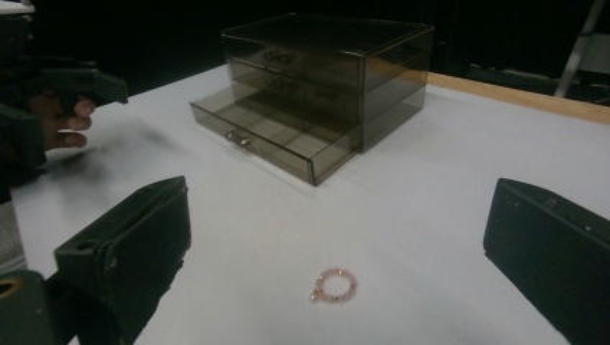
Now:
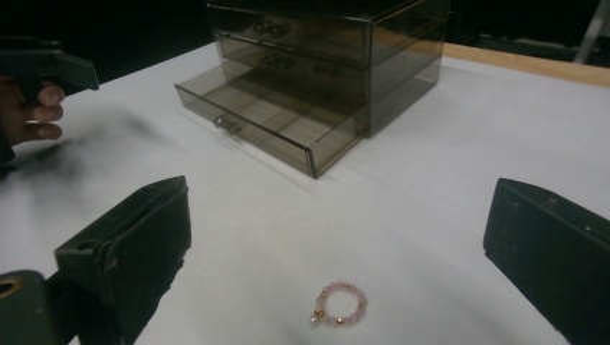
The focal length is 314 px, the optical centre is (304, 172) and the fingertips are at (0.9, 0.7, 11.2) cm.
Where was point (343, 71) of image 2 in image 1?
[340, 95]
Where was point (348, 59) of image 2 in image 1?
[345, 85]
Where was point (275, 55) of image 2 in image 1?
[281, 80]
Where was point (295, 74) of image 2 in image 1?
[298, 96]
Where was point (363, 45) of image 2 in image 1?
[357, 74]
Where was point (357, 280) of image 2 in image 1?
[350, 267]
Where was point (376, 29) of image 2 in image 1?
[370, 60]
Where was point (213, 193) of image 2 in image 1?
[224, 197]
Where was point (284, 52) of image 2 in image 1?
[289, 77]
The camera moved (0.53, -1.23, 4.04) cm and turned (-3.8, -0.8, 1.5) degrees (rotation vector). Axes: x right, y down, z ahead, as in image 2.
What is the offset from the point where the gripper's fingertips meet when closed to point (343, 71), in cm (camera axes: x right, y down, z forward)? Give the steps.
In image 1: (340, 95)
Lens distortion: small
Corrected for the turn = (340, 95) rotated by (3.8, 0.8, -1.5) degrees = (343, 71)
Shift in x = 343 - 343 = 0 px, too small to triangulate
Depth by eye ≈ 26.9 cm
Right of the camera = (x - centre x) × depth / focal length = (343 - 304) × 26.9 / 314 = 3.3 cm
Down from the camera = (y - centre y) × depth / focal length = (71 - 172) × 26.9 / 314 = -8.7 cm
From the fingertips = (right, down, depth) - fingertips = (3.3, -8.7, 26.9) - (0.9, 0.7, 11.2) = (2.4, -9.4, 15.7) cm
Would closing now pinch that exact spot? no
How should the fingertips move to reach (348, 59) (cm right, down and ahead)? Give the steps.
In image 1: (345, 85)
Lens distortion: small
Corrected for the turn = (345, 85) rotated by (3.8, 0.8, -1.5) degrees = (348, 61)
Shift in y = 61 - 59 = 2 px, too small to triangulate
Depth by eye ≈ 25.8 cm
Right of the camera = (x - centre x) × depth / focal length = (348 - 304) × 25.8 / 314 = 3.6 cm
Down from the camera = (y - centre y) × depth / focal length = (59 - 172) × 25.8 / 314 = -9.3 cm
From the fingertips = (right, down, depth) - fingertips = (3.6, -9.3, 25.8) - (0.9, 0.7, 11.2) = (2.7, -10.0, 14.6) cm
Would closing now pinch that exact spot? no
